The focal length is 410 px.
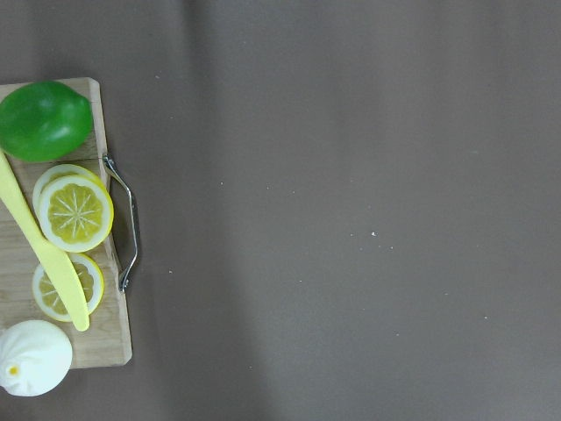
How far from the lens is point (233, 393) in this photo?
14.15 inches

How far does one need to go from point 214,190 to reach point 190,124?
0.059 meters

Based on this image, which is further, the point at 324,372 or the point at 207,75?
the point at 324,372

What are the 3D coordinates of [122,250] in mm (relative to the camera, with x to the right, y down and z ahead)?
(-136, 35, 347)

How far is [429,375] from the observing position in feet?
1.169

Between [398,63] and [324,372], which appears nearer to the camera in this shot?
[398,63]

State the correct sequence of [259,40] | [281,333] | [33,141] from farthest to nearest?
[281,333] > [259,40] > [33,141]

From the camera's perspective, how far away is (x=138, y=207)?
34.5 cm

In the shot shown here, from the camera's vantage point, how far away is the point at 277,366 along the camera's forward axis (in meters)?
0.357

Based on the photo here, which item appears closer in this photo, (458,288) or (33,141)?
(33,141)

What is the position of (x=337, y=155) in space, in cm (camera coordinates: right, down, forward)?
(4.7, -4.5, 34.0)

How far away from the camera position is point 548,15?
1.075ft

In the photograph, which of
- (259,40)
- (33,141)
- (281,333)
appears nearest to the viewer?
(33,141)

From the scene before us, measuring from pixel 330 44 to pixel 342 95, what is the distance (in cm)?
4.2

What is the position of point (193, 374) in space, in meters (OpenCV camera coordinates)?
(-0.078, 0.146, 0.358)

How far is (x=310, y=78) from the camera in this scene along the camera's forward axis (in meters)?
0.334

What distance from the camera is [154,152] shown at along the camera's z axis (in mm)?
341

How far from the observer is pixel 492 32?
1.081ft

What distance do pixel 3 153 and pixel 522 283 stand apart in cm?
44.3

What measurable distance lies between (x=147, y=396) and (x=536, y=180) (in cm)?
38.4

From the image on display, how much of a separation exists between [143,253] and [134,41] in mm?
177

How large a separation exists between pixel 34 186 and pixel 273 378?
0.844 ft

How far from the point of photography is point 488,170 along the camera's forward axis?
0.340 meters
